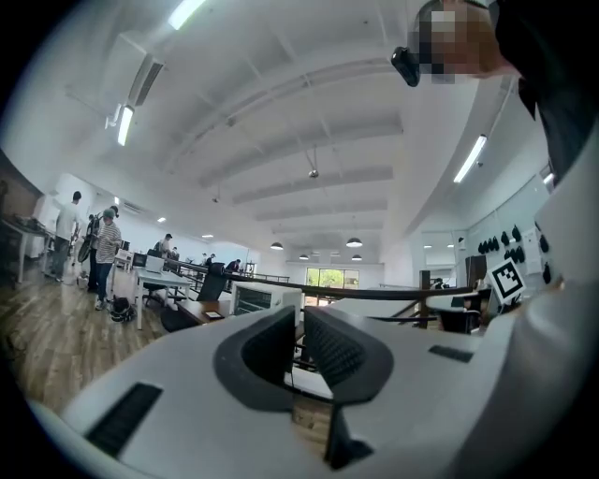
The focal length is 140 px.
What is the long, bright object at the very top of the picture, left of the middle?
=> It is a tube-shaped ceiling light.
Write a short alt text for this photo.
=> A fisheye view from a robot gripper of a bright, white-walled room with a wooden floor and several people standing or working.
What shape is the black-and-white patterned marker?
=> It is a square, tilted at an angle.
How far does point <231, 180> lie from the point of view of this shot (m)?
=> About 4.02 m.
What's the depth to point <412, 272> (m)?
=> Maybe 2.83 m.
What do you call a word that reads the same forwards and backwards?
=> A palindrome
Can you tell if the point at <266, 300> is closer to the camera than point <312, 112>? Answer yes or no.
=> Yes.
